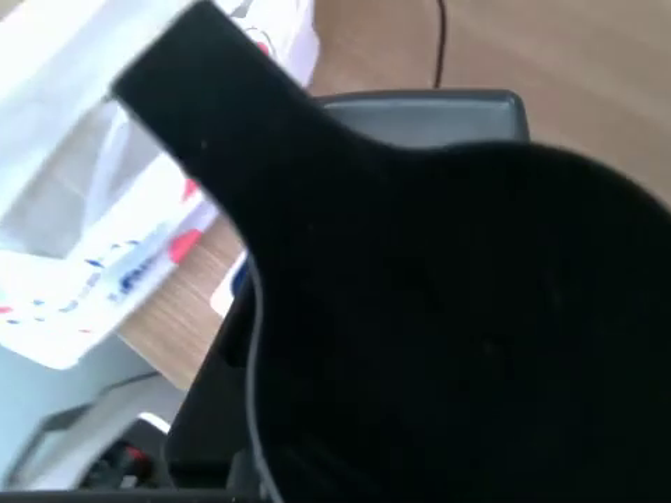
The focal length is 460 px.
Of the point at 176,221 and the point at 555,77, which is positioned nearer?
the point at 176,221

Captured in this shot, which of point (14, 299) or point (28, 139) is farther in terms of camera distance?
point (28, 139)

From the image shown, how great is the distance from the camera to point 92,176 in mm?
350

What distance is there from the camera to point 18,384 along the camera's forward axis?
1055mm

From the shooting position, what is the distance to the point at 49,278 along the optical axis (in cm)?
24.1

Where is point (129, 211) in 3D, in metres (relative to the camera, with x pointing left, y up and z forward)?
(0.118, 0.023, 0.259)

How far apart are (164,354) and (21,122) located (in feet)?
0.68

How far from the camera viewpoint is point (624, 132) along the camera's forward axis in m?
0.35

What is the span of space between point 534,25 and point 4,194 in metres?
0.45

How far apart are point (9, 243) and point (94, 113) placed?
0.397 ft

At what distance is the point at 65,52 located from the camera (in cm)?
33.8

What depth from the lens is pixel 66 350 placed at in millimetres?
301

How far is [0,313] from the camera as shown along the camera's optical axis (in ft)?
0.78

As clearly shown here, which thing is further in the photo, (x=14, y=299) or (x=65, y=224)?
(x=65, y=224)

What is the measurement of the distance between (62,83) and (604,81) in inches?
16.74

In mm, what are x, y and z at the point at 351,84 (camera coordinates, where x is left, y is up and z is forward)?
(-13, 138, 374)

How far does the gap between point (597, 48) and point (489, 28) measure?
0.09 meters

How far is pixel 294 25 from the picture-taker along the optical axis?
305 millimetres

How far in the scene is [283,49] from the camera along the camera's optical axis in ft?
0.99

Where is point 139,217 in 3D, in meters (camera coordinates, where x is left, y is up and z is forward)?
(0.111, 0.019, 0.255)

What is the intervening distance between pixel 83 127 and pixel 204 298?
176 mm
